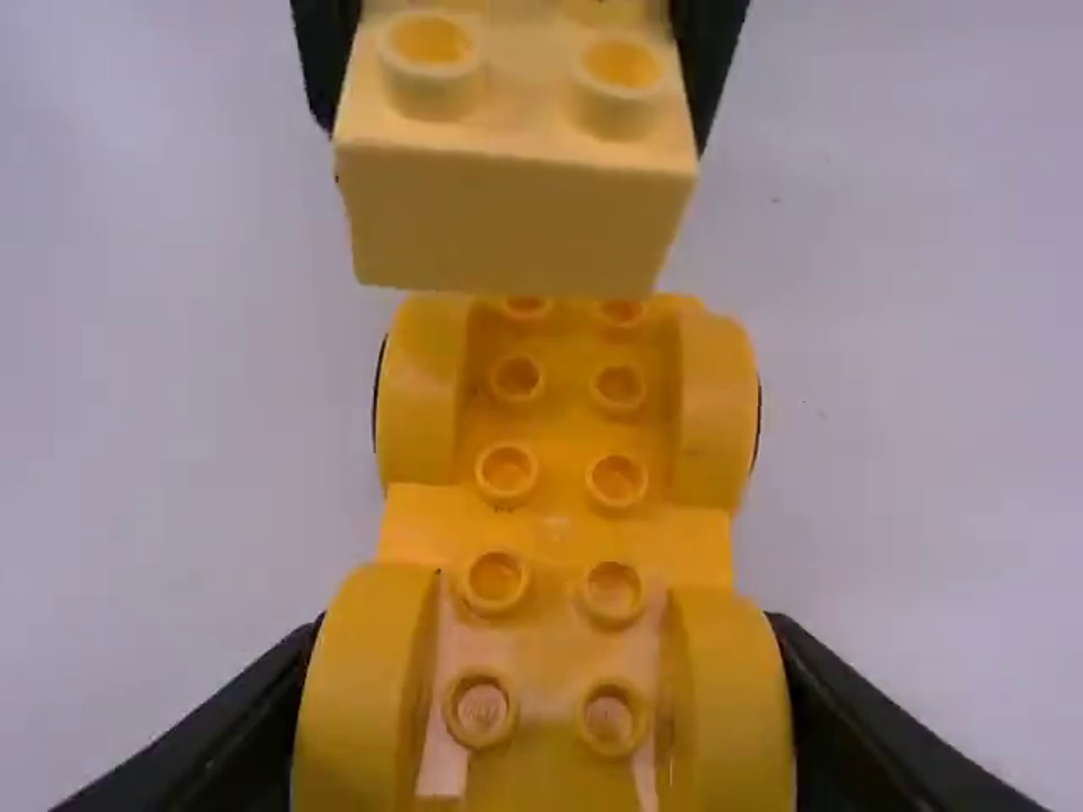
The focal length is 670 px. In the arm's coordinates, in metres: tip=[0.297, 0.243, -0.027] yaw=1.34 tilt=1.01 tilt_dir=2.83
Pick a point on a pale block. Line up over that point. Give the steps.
Pale block: pixel (510, 210)
Spot straight below the gripper: (548, 657)
Offset right in the image ≈ -0.010 m
Offset up in the image ≈ 0.029 m
Image right, in the arm's axes = (cos(yaw), sin(yaw)) = (cos(1.34), sin(1.34)) = (0.229, 0.973)
Image up, in the arm's axes = (-sin(yaw), cos(yaw)) = (-0.973, 0.229)
Move = offset right · image right + offset up · image up = -0.010 · (0.229, 0.973) + 0.029 · (-0.973, 0.229) = (-0.031, -0.003) m
Goal = tip + move = (0.297, 0.243) + (-0.031, -0.003) = (0.266, 0.240) m
Length of the move = √((-0.031)² + (-0.003)²) = 0.031 m
Lined up before moving (within 0.02 m)? 0.031 ≥ 0.02, so no
